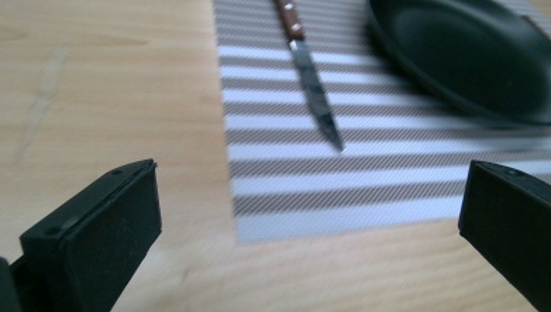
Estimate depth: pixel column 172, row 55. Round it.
It's 22 centimeters away.

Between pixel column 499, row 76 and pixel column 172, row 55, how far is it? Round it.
It's about 30 centimeters.

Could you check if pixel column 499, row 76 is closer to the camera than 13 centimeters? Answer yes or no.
No.

